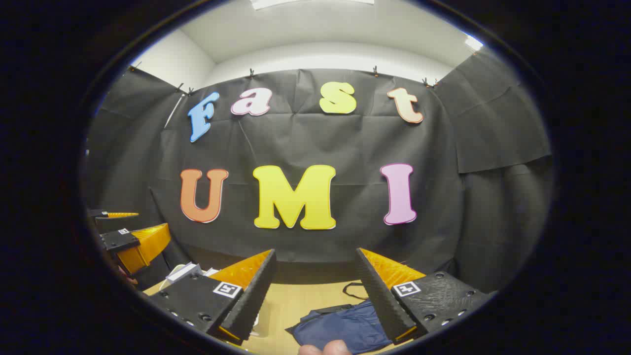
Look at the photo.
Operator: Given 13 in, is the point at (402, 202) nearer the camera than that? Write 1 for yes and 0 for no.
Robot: 0
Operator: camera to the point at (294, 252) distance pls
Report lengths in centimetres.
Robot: 63.5 cm
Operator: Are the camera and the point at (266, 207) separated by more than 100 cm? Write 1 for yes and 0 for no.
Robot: 0
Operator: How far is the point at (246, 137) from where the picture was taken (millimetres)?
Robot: 666 mm
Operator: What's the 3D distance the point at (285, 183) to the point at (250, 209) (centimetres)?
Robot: 21.2 cm
